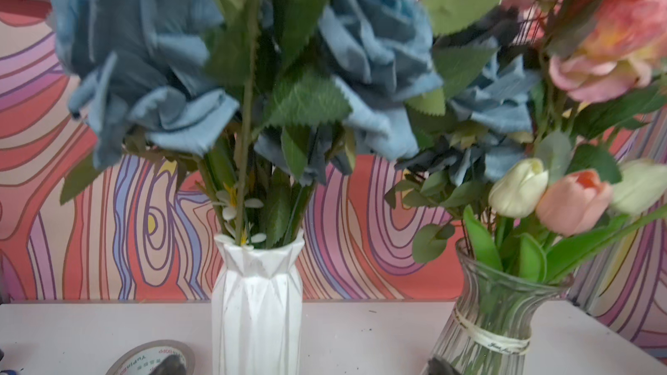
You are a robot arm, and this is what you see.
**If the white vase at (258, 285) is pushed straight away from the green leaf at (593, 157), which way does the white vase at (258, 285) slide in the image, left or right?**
Left

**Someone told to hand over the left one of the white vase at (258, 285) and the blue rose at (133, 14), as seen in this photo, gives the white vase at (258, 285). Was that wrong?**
Yes

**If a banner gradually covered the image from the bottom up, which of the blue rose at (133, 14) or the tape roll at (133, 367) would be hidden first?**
The tape roll

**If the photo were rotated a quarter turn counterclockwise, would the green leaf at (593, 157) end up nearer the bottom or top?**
Top

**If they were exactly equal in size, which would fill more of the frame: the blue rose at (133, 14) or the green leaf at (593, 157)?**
The blue rose

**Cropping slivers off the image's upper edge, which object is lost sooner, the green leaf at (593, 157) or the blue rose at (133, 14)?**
The blue rose

